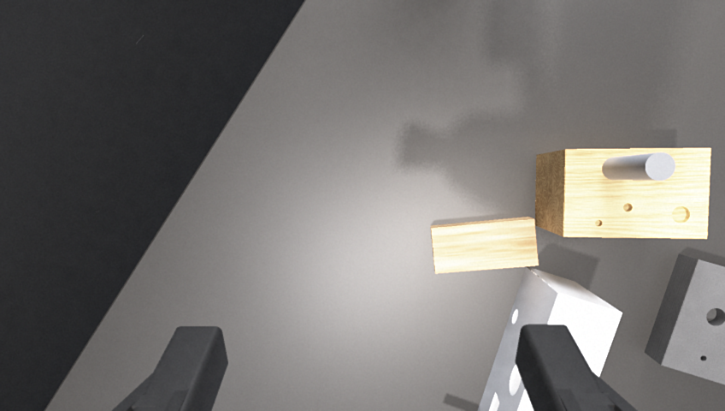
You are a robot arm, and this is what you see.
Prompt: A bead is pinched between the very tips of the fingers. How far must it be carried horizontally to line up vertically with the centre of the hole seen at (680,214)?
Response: 0.17 metres

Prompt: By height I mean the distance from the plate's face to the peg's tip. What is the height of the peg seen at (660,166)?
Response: 0.06 metres

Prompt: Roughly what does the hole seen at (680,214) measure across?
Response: 0.01 metres

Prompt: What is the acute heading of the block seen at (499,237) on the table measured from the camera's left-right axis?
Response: 6°

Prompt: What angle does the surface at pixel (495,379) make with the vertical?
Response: 0°

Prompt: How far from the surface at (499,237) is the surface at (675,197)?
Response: 0.12 metres

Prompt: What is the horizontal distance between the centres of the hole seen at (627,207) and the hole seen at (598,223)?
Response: 0.02 metres

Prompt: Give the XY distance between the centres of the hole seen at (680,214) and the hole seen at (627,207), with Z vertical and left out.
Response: 0.03 metres

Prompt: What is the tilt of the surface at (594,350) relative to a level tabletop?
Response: 0°

